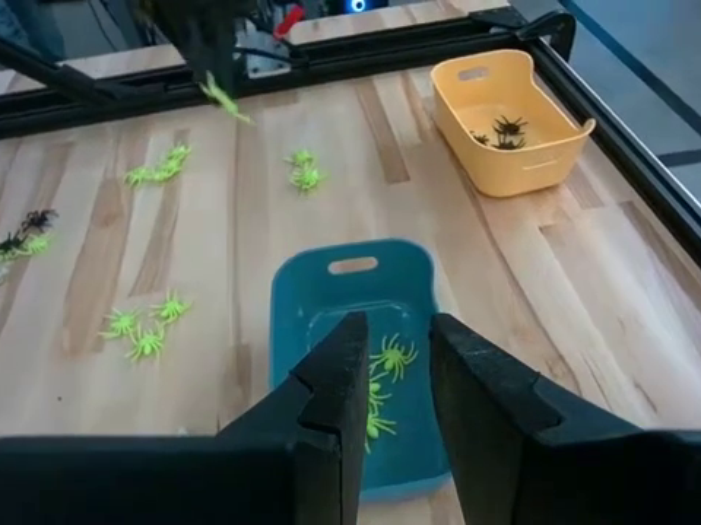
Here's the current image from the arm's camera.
Checking pixel (85, 200) against pixel (286, 292), the farther from the camera turns out to be pixel (85, 200).
The estimated distance from pixel (286, 292) to pixel (94, 325) is 170 mm.
The camera is separated from pixel (94, 325) by 370 mm.
From the lens, pixel (3, 400) is about 336 mm away.
Along the camera's viewing axis, pixel (472, 397) is 77 mm out.
The distance from pixel (406, 34) to pixel (85, 200) is 421 mm.
From the lens, pixel (406, 34) is about 593 mm away.
Along the camera's viewing axis, pixel (159, 401) is 322 mm out.
